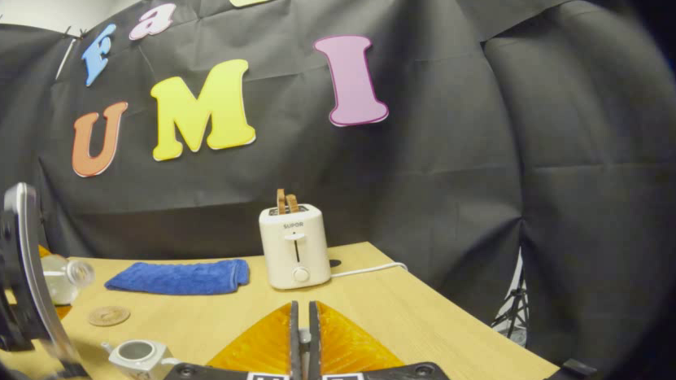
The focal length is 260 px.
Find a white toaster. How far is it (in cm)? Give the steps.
Position in the image: (293, 245)
Edge pixels: (263, 251), (325, 241)
Span in the image = sqrt((325 - 263)^2 + (251 - 241)^2) = 63 px
Actual span ≈ 12.1 cm
Distance from the camera = focal length * actual span / span in the image = 260 * 12.1 / 63 = 49.9 cm
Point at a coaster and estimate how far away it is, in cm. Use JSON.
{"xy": [109, 315], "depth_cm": 32.2}
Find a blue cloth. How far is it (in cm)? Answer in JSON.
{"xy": [179, 277], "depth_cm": 52.2}
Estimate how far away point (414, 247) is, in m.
0.665
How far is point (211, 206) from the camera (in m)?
0.700
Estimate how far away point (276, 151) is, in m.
0.686
